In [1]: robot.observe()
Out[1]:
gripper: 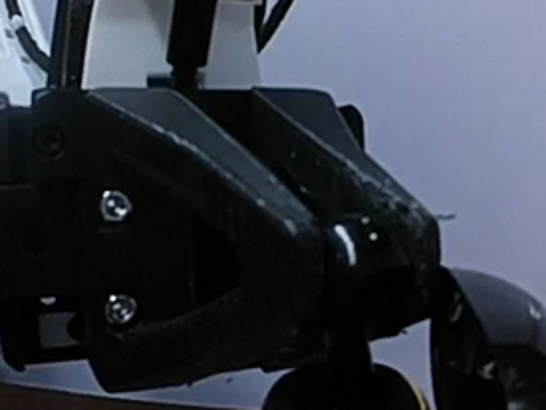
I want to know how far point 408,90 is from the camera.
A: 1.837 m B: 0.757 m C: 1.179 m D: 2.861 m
B
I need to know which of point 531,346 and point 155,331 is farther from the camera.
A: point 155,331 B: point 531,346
A
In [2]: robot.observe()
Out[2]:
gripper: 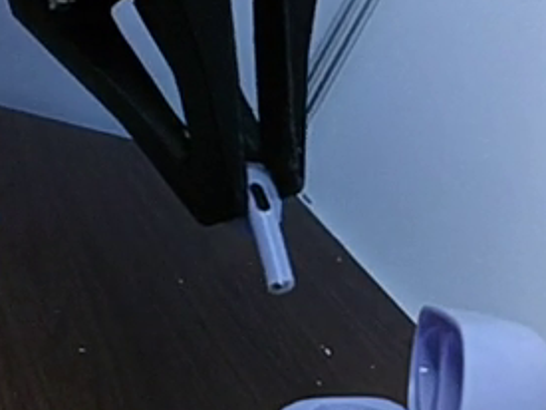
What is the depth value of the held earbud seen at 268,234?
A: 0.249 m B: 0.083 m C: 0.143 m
C
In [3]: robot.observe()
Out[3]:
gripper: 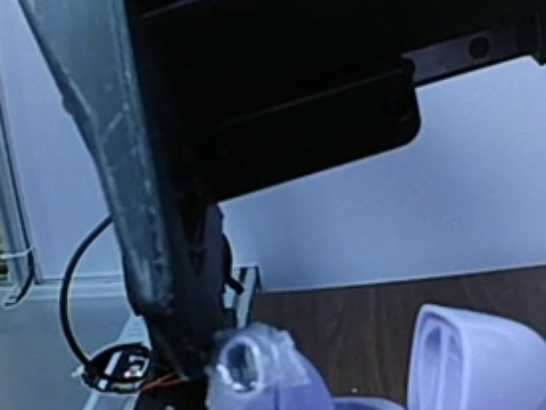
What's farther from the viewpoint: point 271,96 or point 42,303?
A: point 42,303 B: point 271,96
A
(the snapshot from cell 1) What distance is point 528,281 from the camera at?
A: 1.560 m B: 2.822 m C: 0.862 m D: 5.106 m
C
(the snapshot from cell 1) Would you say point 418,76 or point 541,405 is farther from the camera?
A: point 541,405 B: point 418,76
B
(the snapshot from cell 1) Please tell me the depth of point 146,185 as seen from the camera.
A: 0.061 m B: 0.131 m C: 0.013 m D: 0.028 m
B
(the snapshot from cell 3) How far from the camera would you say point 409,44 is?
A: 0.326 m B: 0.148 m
B
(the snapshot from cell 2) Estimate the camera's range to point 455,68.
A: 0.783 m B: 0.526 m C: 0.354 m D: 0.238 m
A
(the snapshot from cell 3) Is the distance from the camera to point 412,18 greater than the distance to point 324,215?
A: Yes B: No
B
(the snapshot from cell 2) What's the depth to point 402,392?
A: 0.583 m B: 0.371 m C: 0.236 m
A
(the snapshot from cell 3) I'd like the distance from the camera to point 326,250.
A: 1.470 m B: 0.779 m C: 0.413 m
B
